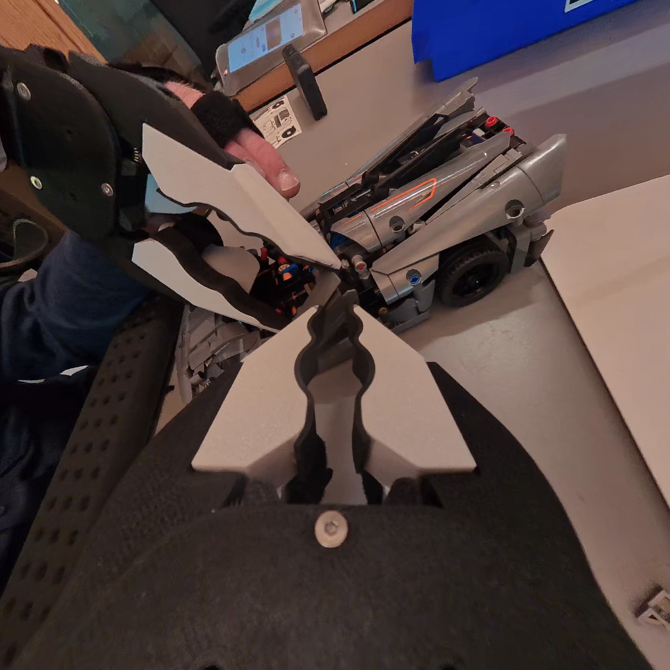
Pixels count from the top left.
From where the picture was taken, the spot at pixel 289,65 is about 40.5 cm away.
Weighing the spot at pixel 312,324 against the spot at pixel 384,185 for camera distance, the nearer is the spot at pixel 312,324.
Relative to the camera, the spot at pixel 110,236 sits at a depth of 15.5 cm.
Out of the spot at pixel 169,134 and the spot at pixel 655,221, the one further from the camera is the spot at pixel 655,221.
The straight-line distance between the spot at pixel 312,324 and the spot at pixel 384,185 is 10.2 cm.
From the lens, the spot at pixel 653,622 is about 10.2 cm away.
